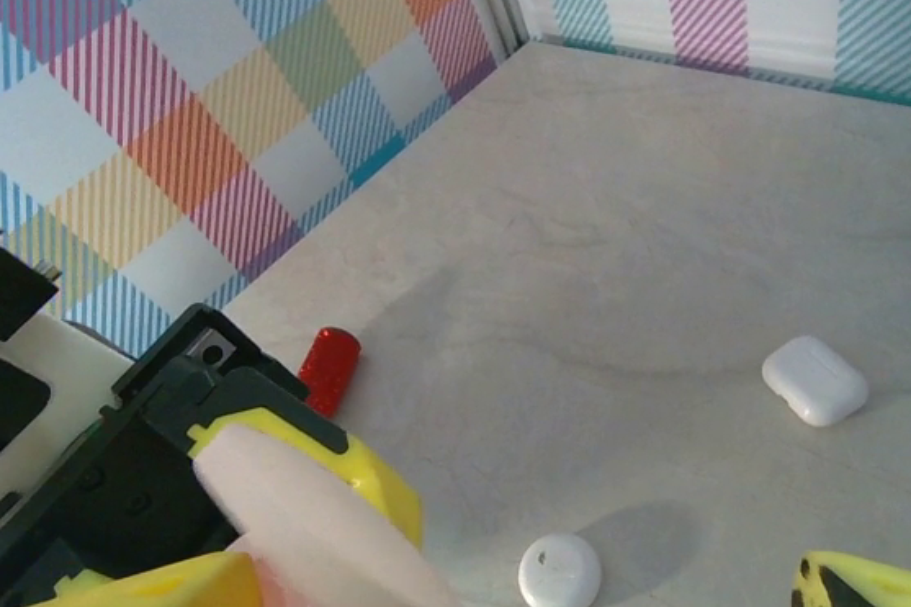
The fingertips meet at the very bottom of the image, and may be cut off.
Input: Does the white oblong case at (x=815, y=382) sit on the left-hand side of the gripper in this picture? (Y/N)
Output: N
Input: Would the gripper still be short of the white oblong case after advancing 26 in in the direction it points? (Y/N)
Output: N
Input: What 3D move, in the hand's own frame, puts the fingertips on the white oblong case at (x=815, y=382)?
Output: right 7.1 in, down 4.8 in, forward 10.8 in
